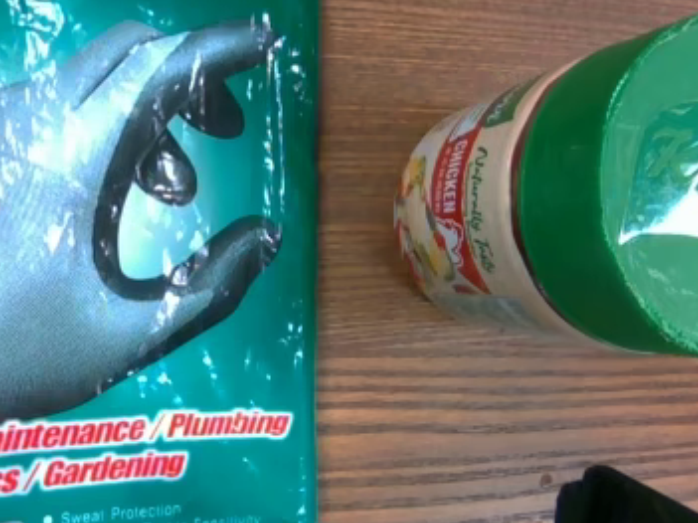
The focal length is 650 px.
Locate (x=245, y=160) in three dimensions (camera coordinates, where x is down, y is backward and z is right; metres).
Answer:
(-0.026, -0.165, -0.027)

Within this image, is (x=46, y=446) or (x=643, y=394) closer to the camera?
(x=46, y=446)

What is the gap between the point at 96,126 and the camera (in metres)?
0.15

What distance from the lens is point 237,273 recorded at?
0.539 feet

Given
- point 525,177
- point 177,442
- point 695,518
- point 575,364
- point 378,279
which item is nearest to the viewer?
point 695,518

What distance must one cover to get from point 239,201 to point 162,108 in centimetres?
3.0

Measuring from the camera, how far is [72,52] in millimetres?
148

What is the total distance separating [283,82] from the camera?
170 millimetres

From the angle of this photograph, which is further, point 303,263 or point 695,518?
point 303,263

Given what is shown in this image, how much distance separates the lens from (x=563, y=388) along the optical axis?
218mm

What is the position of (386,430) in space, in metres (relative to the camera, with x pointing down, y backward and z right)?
(0.051, -0.195, 0.011)

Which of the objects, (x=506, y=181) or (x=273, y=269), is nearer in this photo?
(x=506, y=181)

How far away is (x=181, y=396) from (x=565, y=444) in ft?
0.42

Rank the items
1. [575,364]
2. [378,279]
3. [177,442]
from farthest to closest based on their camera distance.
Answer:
[575,364] → [378,279] → [177,442]

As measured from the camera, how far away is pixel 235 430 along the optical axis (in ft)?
0.54

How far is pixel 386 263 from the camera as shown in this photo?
0.643 ft

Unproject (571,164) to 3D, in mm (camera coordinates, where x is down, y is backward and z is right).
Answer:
(-18, -124, 40)

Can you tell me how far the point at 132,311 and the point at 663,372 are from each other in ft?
0.59

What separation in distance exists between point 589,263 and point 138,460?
0.11 m

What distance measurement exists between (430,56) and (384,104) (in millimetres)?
22

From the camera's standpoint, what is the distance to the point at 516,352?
211 mm

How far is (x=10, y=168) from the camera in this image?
144 mm

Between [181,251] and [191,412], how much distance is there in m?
0.04
